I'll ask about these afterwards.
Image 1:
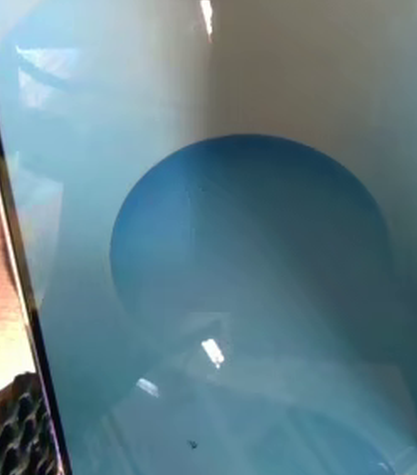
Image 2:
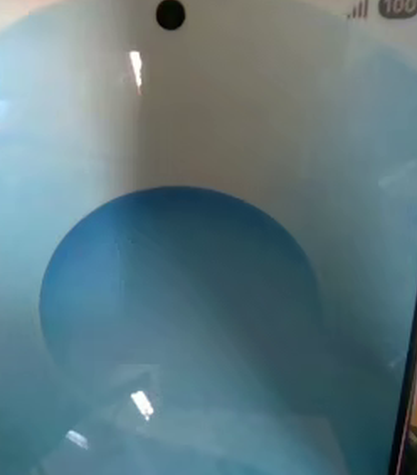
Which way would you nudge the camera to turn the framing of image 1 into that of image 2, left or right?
right
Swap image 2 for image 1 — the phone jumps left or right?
right
